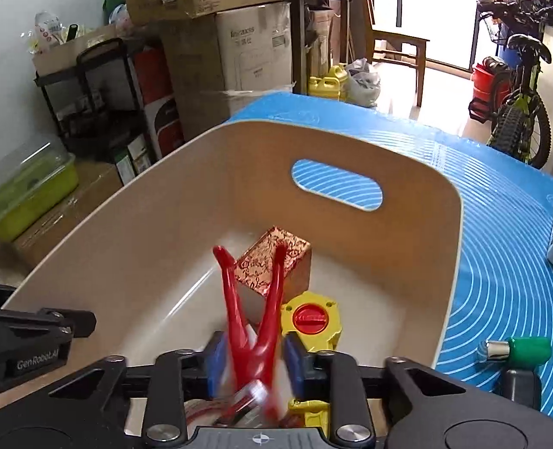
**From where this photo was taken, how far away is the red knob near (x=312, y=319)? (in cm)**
23.3

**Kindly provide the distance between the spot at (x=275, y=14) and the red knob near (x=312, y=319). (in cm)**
110.4

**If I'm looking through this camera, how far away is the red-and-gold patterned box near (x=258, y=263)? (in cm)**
23.6

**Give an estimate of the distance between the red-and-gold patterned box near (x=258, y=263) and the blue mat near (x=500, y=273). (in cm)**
26.4

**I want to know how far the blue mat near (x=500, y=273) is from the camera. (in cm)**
28.8

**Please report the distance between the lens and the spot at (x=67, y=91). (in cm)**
99.6

